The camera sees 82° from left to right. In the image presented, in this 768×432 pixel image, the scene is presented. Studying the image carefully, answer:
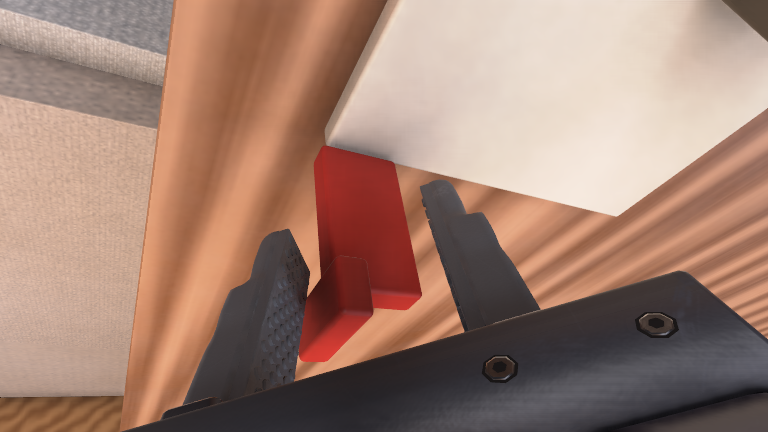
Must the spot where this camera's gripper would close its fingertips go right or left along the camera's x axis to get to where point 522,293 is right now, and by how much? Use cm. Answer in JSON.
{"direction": "right", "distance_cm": 3.5}

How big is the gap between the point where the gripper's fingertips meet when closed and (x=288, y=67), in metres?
0.070

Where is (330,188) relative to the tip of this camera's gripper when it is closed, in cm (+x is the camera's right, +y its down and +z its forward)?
(-1.3, -1.6, 1.6)

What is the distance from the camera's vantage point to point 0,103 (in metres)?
0.409

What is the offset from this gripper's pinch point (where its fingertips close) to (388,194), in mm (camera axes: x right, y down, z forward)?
(9, -14, 29)

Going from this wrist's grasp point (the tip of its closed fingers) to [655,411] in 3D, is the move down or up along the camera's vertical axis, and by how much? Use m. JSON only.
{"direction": "down", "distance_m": 0.016}

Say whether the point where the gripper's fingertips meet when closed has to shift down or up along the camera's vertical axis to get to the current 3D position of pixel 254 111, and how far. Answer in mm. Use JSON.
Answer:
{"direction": "up", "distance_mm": 49}

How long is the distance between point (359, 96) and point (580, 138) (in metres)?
0.109

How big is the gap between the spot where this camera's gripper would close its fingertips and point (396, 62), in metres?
0.062

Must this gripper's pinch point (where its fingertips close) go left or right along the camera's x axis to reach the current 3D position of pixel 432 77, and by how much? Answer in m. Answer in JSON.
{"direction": "right", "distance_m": 0.026}

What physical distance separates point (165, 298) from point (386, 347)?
0.704 ft

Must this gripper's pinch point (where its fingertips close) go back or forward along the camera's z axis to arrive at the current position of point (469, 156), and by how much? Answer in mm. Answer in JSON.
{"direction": "forward", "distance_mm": 53}

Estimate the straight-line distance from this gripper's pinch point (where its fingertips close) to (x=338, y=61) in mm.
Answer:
67

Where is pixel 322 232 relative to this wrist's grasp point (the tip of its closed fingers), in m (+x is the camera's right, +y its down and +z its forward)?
(-0.016, 0.001, 0.011)

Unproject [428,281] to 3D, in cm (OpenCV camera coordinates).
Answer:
(3.3, 4.9, 33.3)

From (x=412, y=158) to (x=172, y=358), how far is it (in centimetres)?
30.3

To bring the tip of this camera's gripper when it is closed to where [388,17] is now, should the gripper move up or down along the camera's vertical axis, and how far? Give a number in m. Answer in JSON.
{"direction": "up", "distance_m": 0.072}

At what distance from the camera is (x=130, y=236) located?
59.2 cm

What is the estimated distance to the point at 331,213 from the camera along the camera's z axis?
0.541 ft

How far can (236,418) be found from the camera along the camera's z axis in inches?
2.60
